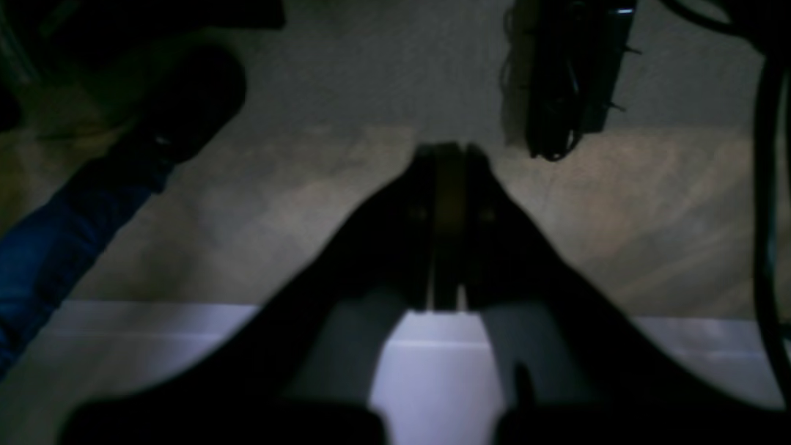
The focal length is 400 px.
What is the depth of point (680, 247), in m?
0.967
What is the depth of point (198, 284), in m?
1.187
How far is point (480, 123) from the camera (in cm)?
77.3
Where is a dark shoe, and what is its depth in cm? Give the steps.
Position in the image: (196, 100)
Edge pixels: (154, 143), (236, 60)
Span in pixels = √((236 − 154)² + (143 − 60)²) = 117 px
Actual span ≈ 20.0 cm
Depth = focal length × actual span ÷ span in pixels = 400 × 20.0 ÷ 117 = 68.4 cm
